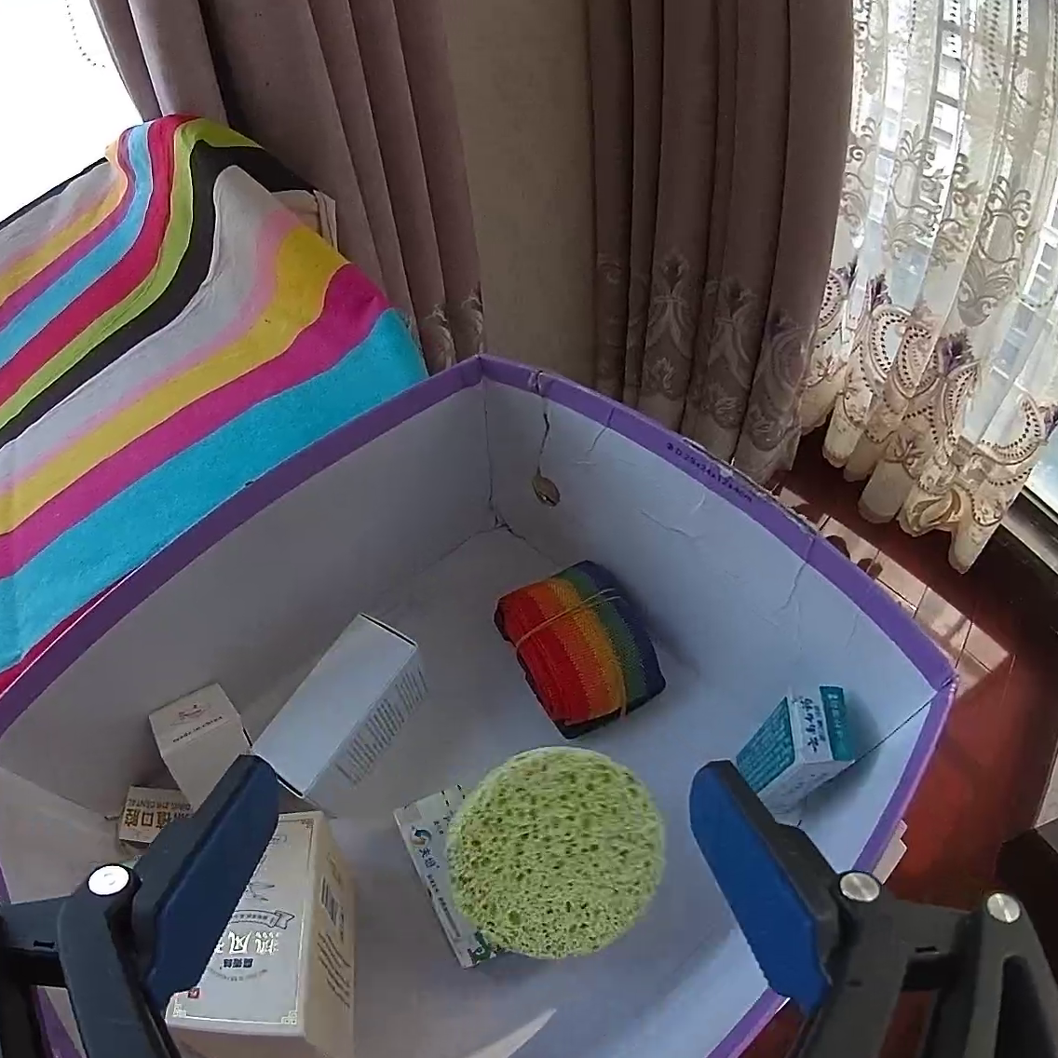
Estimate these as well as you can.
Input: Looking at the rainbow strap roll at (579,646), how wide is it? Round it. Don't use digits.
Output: six centimetres
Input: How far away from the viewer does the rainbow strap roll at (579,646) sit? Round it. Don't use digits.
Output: twenty-six centimetres
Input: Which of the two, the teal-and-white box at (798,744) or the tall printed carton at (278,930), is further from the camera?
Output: the teal-and-white box
